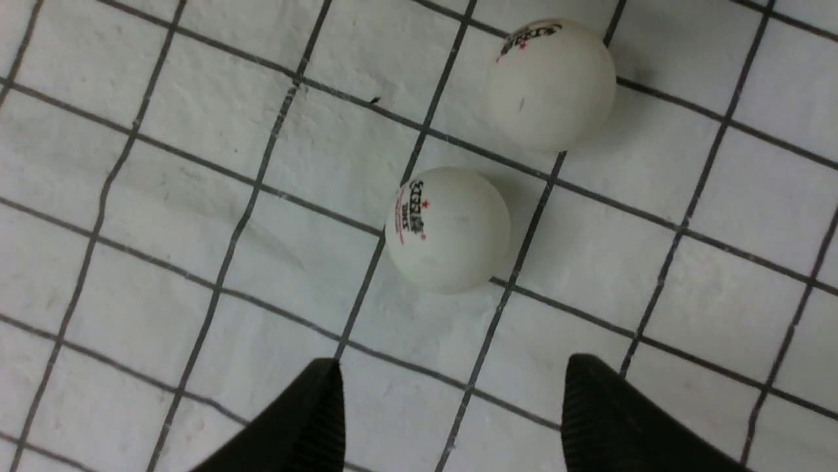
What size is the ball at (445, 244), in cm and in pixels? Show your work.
Actual size ≈ 3.8 cm
Endpoints: (441, 293), (453, 168)
Size in pixels = √((453 − 441)² + (293 − 168)²) = 126 px
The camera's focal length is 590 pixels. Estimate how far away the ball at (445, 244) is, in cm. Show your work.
Depth = focal length × actual size ÷ size in pixels = 590 × 3.8 ÷ 126 = 17.8 cm
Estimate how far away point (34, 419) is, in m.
0.21
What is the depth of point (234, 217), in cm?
21.0
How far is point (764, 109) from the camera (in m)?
0.21
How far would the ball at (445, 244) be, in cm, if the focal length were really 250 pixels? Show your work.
Depth = focal length × actual size ÷ size in pixels = 250 × 3.8 ÷ 126 = 7.5 cm
